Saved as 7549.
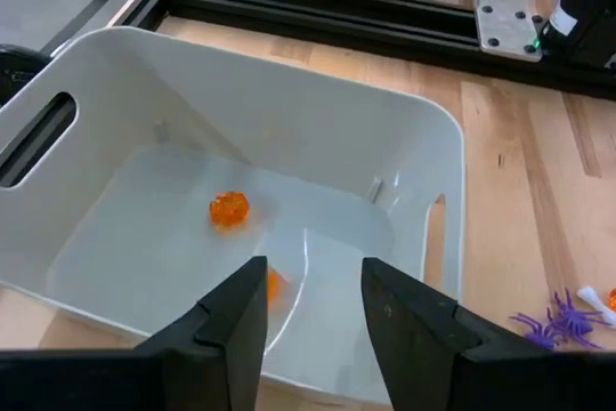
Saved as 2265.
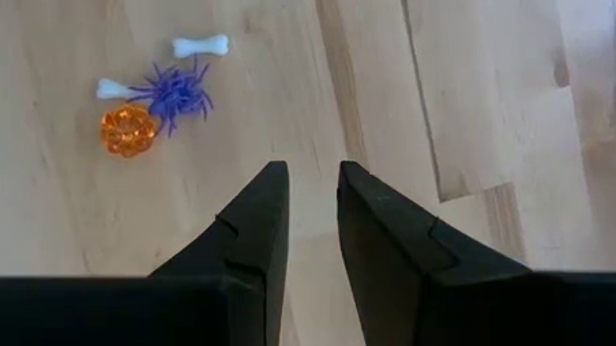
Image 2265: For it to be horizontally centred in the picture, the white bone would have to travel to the right.
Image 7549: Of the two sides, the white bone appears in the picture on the right.
